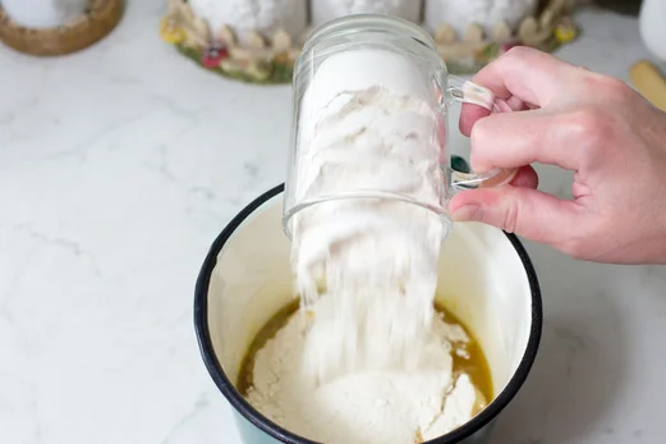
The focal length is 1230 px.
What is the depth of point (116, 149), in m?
0.890
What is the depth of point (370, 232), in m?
0.607
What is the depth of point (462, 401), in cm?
72.8
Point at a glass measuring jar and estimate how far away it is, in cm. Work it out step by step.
Position in the image: (377, 118)
Edge pixels: (347, 18), (446, 233)
Size in pixels = √((446 - 347)² + (233 - 18)²) = 237 px
Actual size ≈ 11.8 cm
Depth = focal length · actual size / size in pixels = 1230 · 11.8 / 237 = 61.2 cm
